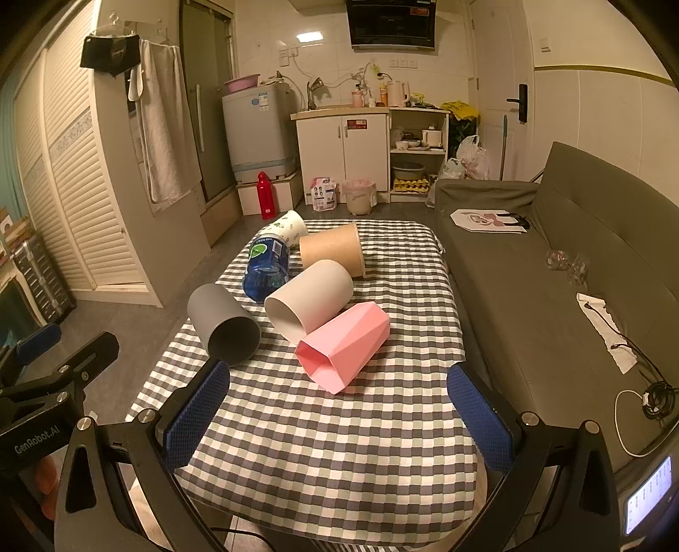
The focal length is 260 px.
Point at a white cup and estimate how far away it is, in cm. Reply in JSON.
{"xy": [307, 298], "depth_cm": 29.0}
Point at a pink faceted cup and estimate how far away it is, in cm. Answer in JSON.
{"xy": [343, 344], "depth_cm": 24.1}
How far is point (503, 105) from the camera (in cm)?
121.4
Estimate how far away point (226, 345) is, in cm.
30.6
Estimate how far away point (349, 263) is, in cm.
37.2
